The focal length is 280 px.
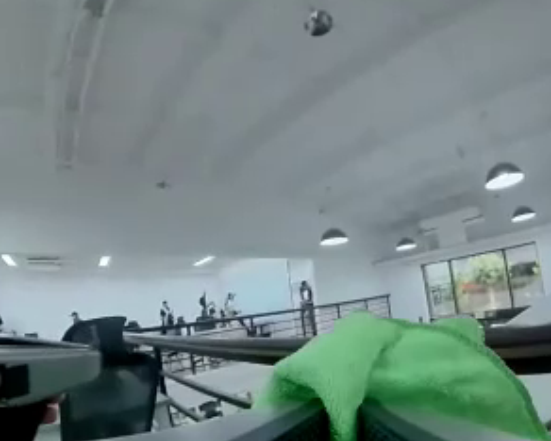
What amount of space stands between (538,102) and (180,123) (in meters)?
4.759

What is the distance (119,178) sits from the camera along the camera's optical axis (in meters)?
4.415

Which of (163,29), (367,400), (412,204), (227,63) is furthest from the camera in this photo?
(412,204)

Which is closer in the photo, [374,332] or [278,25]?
[374,332]

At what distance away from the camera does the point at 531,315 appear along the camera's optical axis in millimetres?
1191

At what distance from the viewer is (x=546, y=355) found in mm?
252

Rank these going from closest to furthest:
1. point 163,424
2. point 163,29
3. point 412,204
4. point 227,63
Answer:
point 163,424
point 163,29
point 227,63
point 412,204

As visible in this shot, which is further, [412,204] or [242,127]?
[412,204]

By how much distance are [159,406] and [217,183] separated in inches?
160.92

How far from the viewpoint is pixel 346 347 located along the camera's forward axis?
9.8 cm

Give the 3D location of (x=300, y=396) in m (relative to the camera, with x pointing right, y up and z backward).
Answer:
(0.007, -0.066, -0.095)

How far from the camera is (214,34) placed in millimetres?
2546

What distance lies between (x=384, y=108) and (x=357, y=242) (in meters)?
3.396

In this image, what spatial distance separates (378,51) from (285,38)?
0.942 metres

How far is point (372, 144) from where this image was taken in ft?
13.103

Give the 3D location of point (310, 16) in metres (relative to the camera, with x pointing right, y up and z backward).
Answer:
(0.161, 1.354, -1.706)

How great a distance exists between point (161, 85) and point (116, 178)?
6.355 ft

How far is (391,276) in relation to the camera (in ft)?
19.326

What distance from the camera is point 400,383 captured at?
89 mm

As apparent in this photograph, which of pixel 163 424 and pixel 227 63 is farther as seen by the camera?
pixel 227 63

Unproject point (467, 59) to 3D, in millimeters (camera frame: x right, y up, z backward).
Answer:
(1971, 1883, -2496)

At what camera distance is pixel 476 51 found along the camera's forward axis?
2.378 m

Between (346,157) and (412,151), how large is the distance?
3.430ft
